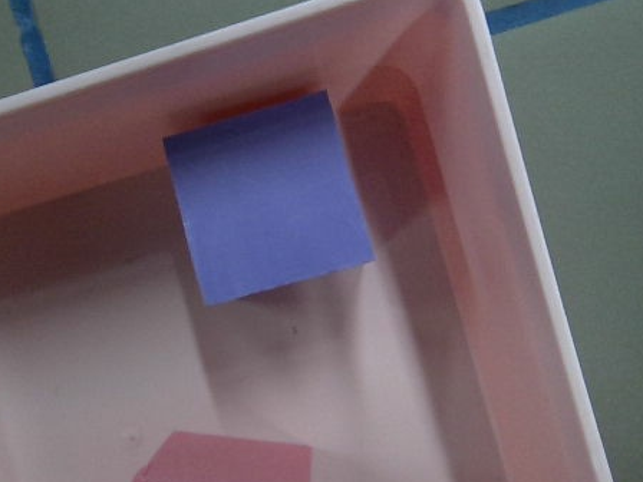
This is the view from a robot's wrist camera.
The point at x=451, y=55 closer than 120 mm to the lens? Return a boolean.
false
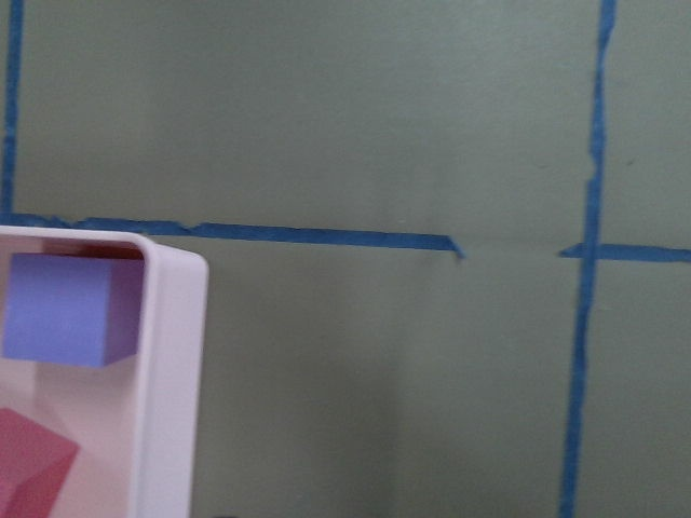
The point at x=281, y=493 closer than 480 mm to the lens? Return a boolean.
true
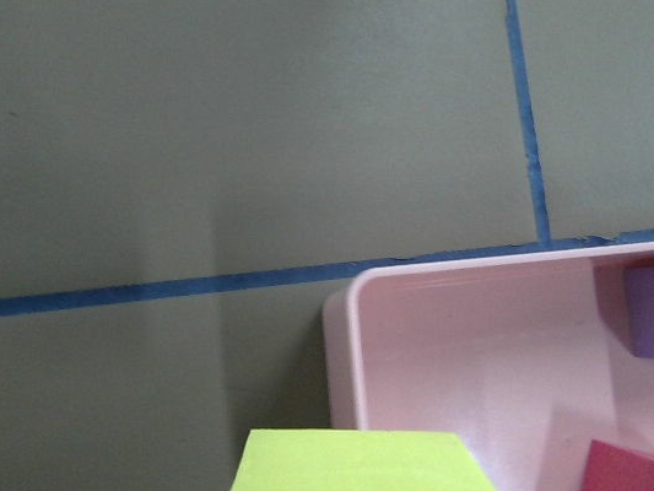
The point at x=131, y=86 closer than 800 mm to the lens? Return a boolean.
true
